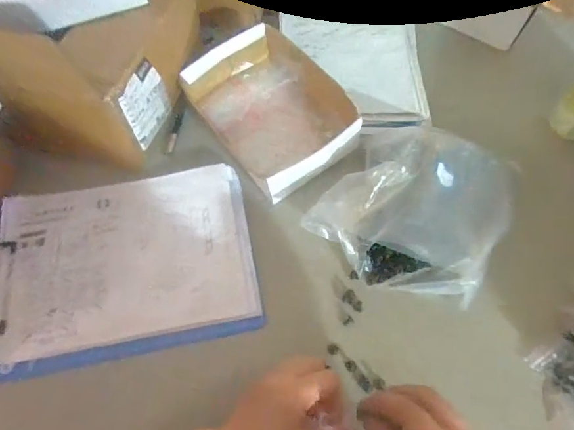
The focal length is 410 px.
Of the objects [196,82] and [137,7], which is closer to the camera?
[137,7]

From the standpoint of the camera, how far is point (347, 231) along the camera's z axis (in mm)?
482

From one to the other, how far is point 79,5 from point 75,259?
1.013 feet

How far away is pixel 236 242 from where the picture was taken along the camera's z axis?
51.7 centimetres

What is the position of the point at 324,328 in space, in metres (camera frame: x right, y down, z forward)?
(0.044, 0.132, 0.473)

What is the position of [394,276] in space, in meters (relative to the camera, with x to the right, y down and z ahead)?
(0.127, 0.073, 0.485)

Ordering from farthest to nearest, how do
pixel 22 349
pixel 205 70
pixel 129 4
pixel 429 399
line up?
pixel 205 70, pixel 129 4, pixel 22 349, pixel 429 399

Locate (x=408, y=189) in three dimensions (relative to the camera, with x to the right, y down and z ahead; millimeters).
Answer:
(143, -31, 481)

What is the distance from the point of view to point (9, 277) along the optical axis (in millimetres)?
473

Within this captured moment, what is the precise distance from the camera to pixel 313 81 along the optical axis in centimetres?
57.6

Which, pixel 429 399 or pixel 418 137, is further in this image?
pixel 418 137

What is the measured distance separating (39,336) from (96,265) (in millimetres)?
95

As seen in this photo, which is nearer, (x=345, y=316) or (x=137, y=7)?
(x=345, y=316)

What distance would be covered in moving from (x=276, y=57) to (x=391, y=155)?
23.4cm

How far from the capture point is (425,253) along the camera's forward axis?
47.7 cm

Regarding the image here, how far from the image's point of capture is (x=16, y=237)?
50.9 centimetres

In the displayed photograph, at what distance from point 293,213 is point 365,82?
0.24 meters

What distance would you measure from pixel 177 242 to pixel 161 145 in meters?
0.16

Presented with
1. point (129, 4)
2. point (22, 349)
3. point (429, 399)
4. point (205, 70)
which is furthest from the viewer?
point (205, 70)

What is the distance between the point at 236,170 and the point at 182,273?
15.7 cm

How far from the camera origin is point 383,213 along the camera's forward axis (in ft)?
1.58

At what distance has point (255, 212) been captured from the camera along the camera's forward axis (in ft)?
1.78

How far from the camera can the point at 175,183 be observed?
555 millimetres
